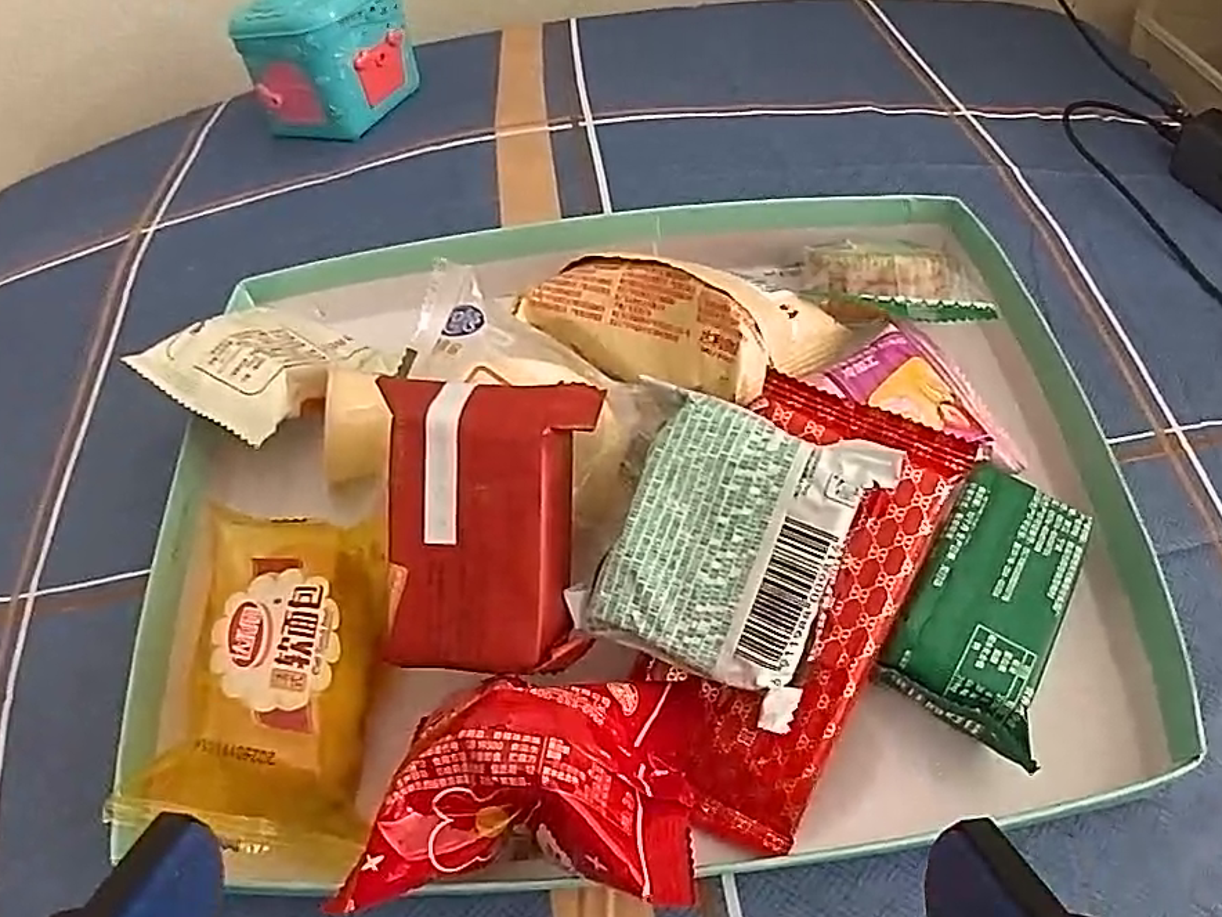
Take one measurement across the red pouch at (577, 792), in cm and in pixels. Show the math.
Actual size ≈ 6.8 cm
Endpoints: (383, 796), (692, 791)
Size in the image = sqrt((692 - 383)^2 + (796 - 791)^2) = 309 px
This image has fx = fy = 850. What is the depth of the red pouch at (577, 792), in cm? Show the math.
Distance from the camera = focal length * actual size / size in the image = 850 * 6.8 / 309 = 18.7 cm
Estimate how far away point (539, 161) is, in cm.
36.4
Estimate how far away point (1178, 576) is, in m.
0.224
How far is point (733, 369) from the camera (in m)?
0.229
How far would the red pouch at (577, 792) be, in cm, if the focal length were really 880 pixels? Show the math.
Distance from the camera = focal length * actual size / size in the image = 880 * 6.8 / 309 = 19.4 cm
